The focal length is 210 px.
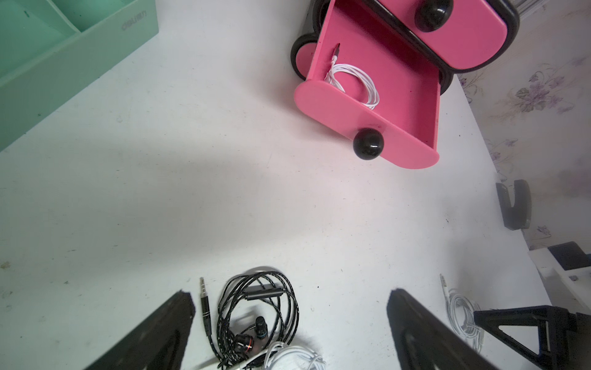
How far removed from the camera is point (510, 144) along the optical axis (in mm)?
558

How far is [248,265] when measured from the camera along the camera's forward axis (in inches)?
8.15

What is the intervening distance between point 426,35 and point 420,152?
11.4 cm

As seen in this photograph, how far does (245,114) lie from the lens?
25.4cm

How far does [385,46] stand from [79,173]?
1.192 ft

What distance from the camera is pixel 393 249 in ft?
0.972

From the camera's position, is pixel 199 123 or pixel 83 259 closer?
pixel 83 259

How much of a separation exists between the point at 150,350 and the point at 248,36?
33.3 centimetres

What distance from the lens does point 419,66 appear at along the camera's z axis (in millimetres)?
290

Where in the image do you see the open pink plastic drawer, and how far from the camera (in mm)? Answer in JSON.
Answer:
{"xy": [405, 93], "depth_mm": 281}

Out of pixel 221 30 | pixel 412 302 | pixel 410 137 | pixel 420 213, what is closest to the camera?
pixel 412 302

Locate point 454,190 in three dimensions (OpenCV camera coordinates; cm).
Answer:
(32.2, 1.4, 41.0)

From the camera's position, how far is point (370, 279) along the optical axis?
0.265m

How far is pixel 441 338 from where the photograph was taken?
6.5 cm

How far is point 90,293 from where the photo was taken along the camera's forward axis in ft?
0.503

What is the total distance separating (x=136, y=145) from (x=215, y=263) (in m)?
0.127

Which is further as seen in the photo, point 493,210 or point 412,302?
point 493,210

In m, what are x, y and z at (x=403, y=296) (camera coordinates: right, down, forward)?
(0.047, 0.044, 0.087)
